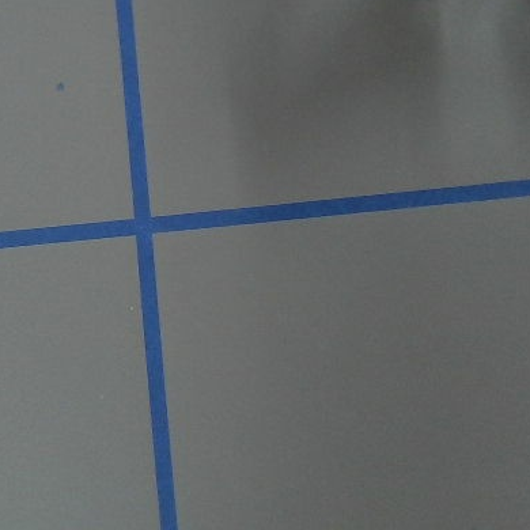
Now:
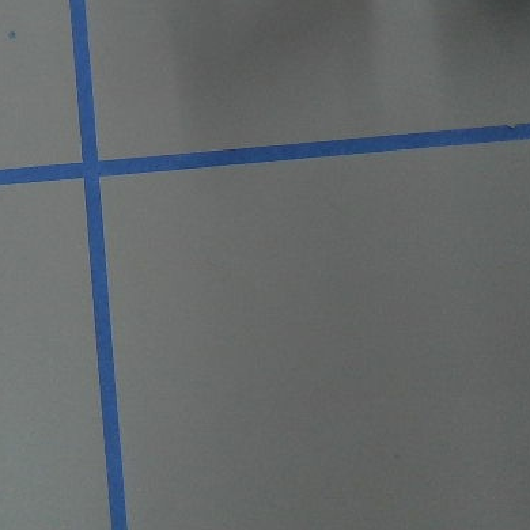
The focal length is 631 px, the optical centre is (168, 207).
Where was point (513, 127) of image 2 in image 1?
out of view
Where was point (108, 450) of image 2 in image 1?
[165, 527]
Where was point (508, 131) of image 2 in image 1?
out of view
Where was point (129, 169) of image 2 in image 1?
[184, 225]
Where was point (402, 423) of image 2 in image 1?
[483, 496]
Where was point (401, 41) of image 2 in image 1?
[469, 87]
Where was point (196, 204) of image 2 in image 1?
[255, 262]
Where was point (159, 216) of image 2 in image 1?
[216, 275]
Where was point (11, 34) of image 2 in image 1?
[59, 86]
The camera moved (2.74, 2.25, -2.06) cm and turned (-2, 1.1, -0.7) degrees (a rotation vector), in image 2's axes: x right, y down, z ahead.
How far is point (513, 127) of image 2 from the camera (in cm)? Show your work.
In image 1: out of view, so can't triangulate
Depth by eye: about 40.2 cm
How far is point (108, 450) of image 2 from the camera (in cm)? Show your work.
In image 1: (165, 527)
Lens distortion: small
Corrected for the turn = (165, 527) rotated by (2, -1.1, 0.7) degrees = (149, 500)
Parallax in y = 500 - 450 = 50 px
Pixels from centre = 500 - 207 = 293 px
Depth = (focal length * move down - pixels from centre * move ahead) / parallax = (631 * 2.25 - 293 * (-2.06)) / 50 = (1419.75 - (-603.58)) / 50 = 2023.33 / 50 = 40.5 cm
